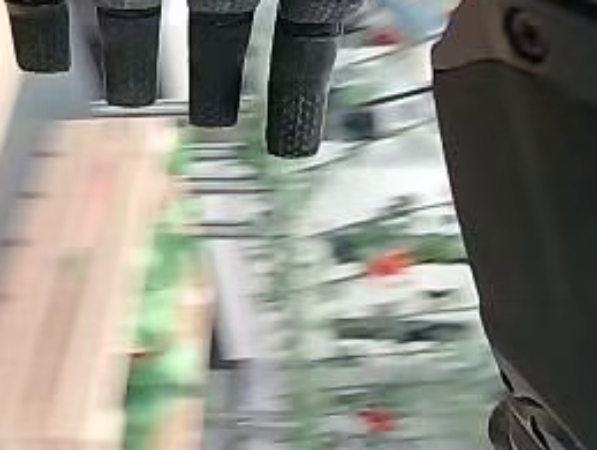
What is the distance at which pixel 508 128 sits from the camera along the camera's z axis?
72mm

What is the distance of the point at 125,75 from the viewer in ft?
0.52

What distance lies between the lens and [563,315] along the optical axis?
80 millimetres

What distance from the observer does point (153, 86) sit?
16.8 cm

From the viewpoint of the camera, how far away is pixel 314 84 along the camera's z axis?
6.22 inches

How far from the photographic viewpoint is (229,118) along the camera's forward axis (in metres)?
0.17

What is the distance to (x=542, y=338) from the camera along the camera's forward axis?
8.5 centimetres

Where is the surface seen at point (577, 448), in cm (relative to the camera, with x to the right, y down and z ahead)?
(3.1, 2.5, 9.2)

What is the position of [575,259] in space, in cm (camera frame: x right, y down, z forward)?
(2.6, 0.3, 7.4)

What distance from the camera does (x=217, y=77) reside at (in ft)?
0.52

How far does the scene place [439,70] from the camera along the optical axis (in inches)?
3.00

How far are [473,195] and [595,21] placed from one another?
0.03 m

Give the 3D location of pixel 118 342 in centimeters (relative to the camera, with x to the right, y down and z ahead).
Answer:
(-15.4, 10.1, 59.4)
